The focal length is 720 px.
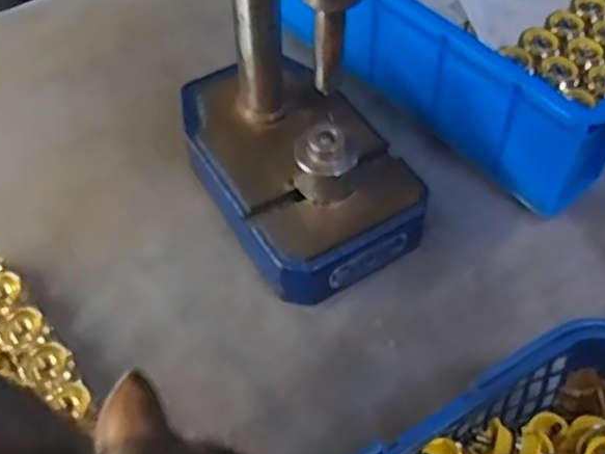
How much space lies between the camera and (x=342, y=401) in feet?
1.504

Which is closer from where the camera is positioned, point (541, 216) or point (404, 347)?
point (404, 347)

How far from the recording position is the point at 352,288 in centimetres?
50.3

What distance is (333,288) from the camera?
19.58 inches

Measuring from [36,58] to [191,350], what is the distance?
315mm

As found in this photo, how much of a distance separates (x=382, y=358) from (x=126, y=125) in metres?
0.285

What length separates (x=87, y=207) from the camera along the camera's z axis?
55.1 centimetres

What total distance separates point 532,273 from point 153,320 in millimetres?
270

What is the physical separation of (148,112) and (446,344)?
30.8 centimetres

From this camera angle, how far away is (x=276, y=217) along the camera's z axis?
49.2 cm

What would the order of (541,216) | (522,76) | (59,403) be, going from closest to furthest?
1. (59,403)
2. (522,76)
3. (541,216)

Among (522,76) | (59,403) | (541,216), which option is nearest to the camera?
(59,403)

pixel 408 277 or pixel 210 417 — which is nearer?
pixel 210 417

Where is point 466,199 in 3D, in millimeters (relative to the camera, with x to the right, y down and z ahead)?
(127, -21, 549)

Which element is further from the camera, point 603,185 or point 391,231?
point 603,185

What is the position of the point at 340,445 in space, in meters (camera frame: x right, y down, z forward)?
(0.024, 0.135, 0.443)

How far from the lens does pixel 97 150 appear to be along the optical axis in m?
0.580

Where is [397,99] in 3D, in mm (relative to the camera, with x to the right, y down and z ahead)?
(80, -106, 598)

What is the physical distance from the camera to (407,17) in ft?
1.765

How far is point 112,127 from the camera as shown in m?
0.594

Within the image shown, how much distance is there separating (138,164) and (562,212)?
0.330m

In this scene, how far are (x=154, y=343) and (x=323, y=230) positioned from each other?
0.136m

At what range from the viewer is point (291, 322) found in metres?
0.491
